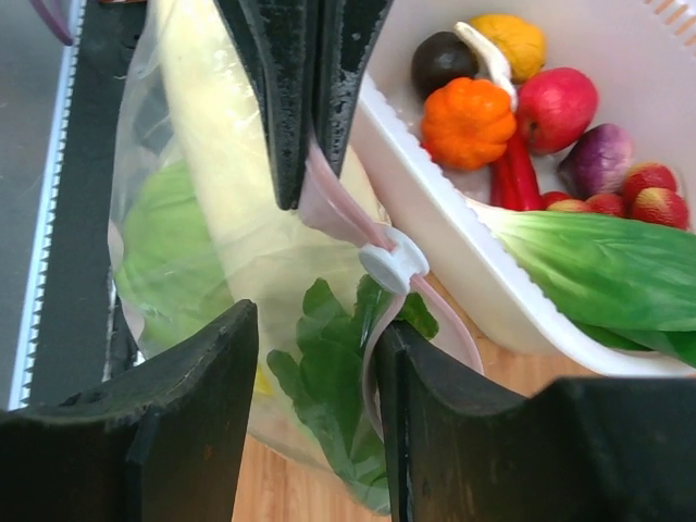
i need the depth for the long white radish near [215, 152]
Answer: The z-distance from the camera to the long white radish near [215, 152] is 0.149 m.
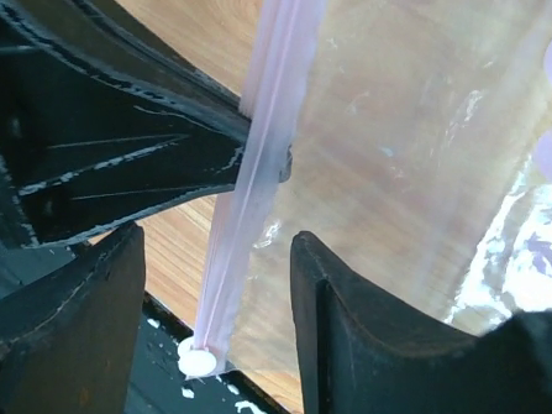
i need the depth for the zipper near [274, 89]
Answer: The z-distance from the camera to the zipper near [274, 89] is 0.144 m.
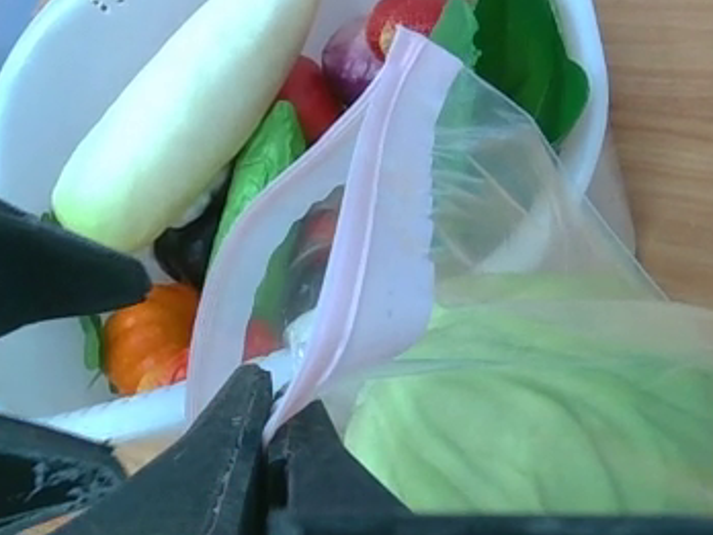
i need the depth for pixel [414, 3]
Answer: The z-distance from the camera to pixel [414, 3] is 0.405 m.
